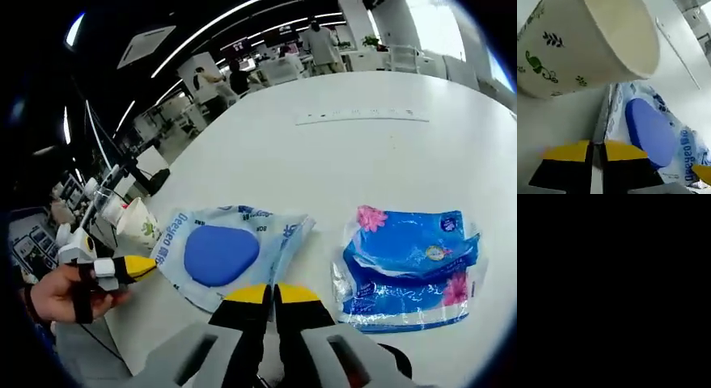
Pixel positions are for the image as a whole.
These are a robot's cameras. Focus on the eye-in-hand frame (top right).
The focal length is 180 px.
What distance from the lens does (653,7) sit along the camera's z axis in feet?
1.509

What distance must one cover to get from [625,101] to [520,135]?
4.43 inches

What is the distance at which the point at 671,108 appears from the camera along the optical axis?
311 millimetres

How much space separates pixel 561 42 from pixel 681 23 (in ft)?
2.707

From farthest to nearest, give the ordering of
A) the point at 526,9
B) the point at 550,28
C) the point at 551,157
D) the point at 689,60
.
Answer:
the point at 689,60
the point at 526,9
the point at 551,157
the point at 550,28

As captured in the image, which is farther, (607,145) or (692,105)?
(692,105)

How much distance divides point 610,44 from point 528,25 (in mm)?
50

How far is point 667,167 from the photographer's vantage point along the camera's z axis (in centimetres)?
22.2

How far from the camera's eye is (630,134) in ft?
0.603

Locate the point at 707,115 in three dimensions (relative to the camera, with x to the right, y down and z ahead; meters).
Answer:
(0.321, 0.075, 0.573)

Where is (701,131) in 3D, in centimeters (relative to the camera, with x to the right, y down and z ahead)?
(23.3, 10.1, 44.6)

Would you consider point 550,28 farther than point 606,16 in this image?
No

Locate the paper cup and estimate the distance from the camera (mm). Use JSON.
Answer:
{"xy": [585, 43], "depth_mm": 64}

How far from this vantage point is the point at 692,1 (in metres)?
2.692

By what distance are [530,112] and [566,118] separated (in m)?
0.030

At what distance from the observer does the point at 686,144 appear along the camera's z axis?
10.44 inches

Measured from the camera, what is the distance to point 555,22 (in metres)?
0.066

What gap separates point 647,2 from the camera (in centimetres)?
42.2
